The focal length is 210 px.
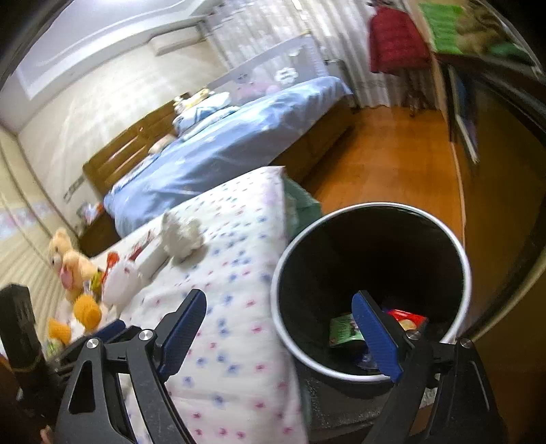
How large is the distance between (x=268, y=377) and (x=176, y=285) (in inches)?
6.83

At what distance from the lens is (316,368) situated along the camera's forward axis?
0.450 feet

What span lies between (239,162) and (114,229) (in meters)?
1.92

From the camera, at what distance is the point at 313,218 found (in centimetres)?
51.5

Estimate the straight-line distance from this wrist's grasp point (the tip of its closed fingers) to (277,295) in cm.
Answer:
7.9

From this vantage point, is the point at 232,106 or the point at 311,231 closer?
the point at 311,231

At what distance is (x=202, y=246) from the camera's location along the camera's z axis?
11.43 inches

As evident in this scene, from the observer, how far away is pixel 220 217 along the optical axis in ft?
1.07

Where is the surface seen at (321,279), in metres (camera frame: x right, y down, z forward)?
(0.058, 0.058, 0.266)

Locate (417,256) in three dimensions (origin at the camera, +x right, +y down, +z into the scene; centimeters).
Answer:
(17.8, 2.7, 22.4)

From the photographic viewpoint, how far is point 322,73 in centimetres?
135.9

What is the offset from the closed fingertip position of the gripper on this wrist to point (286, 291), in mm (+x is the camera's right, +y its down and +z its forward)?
(8, 24, 90)

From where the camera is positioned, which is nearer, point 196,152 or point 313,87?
point 196,152

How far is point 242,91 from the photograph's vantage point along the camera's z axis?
1.92m

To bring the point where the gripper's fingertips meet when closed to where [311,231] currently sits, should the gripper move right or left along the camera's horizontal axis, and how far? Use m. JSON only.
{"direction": "right", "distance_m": 0.041}

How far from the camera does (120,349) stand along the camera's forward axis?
0.193ft

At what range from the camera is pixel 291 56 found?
4.475 feet

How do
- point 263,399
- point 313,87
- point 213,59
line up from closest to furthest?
point 263,399, point 313,87, point 213,59

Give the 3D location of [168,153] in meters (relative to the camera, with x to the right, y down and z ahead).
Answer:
(-0.969, -0.726, 1.593)

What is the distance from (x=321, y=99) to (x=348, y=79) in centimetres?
108.8

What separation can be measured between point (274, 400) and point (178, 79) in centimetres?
333.2

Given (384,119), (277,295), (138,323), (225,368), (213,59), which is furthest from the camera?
(213,59)

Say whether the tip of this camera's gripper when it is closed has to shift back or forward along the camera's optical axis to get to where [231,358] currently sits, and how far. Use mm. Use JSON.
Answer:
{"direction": "forward", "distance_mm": 26}

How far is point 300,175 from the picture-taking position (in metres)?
1.12

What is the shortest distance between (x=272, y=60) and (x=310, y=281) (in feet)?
6.86

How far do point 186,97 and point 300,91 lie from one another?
2.13 meters

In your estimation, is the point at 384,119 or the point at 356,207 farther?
the point at 384,119
